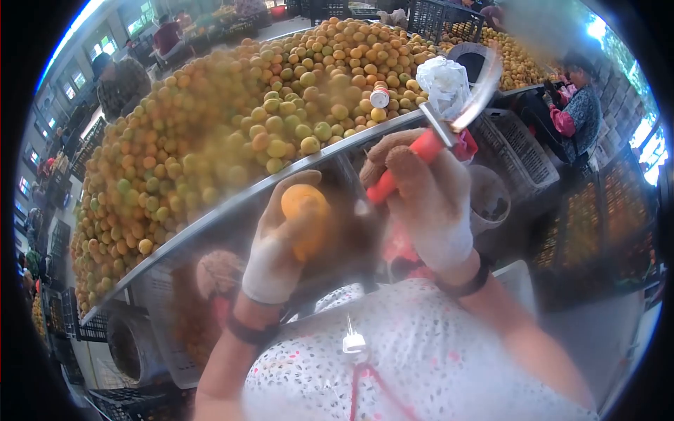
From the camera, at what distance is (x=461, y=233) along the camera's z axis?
0.157 metres

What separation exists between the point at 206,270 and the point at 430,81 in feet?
2.634

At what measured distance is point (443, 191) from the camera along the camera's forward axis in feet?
0.490

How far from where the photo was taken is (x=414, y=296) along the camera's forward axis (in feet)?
0.776

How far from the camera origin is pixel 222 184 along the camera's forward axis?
0.510 m

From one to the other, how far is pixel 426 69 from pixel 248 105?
0.593m

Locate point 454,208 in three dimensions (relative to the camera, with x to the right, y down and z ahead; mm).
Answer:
(85, -4, 151)

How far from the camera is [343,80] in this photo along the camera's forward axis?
2.009ft

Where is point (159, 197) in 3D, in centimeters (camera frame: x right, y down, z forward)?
(-57.0, -5.1, 48.3)

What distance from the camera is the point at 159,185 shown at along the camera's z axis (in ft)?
1.597

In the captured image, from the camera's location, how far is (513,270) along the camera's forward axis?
550 mm

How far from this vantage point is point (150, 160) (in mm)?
464

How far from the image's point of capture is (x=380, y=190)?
19.9 cm

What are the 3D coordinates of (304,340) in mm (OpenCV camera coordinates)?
(-45, 143, 211)
